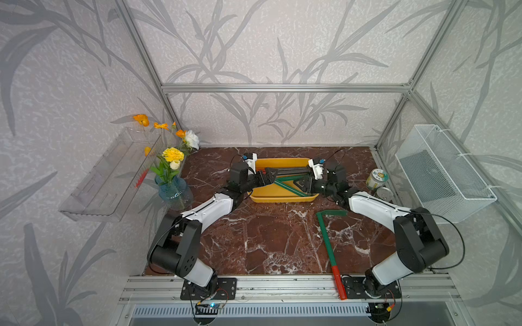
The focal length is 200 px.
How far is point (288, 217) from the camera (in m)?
0.94
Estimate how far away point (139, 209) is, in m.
0.85
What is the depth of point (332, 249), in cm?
84.6
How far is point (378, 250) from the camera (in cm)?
84.5
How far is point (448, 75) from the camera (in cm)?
78.3
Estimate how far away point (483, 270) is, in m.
0.65
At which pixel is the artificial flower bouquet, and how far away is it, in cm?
(173, 153), 77.2 cm
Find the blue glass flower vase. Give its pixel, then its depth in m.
(174, 193), 0.881 m
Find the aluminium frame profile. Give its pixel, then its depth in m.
(507, 205), 0.563 m
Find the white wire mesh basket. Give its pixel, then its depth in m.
(456, 196), 0.608 m
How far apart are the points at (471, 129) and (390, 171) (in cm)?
49.8
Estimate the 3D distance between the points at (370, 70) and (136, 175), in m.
1.04
